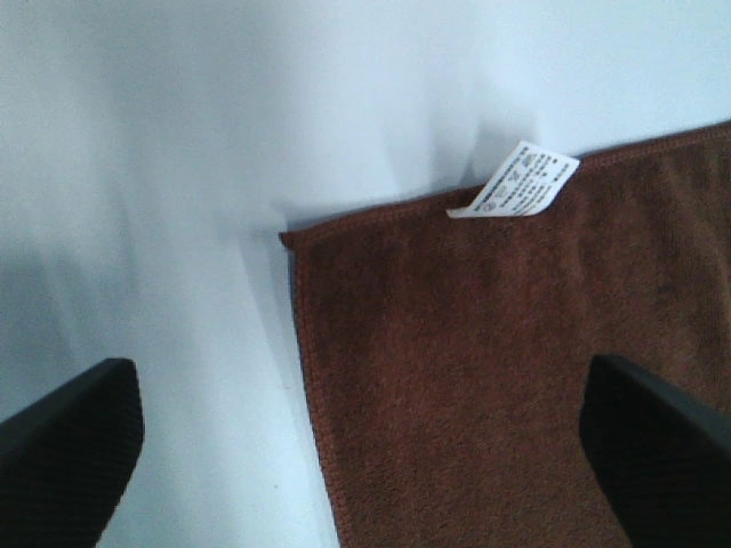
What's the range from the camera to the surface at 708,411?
~9.3 cm

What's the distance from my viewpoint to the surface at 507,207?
~17.8 cm

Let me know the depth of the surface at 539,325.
~19.9 cm

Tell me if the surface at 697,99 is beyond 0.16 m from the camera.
Yep

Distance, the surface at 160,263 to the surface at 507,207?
~10.5 cm

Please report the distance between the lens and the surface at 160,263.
~15.5 cm

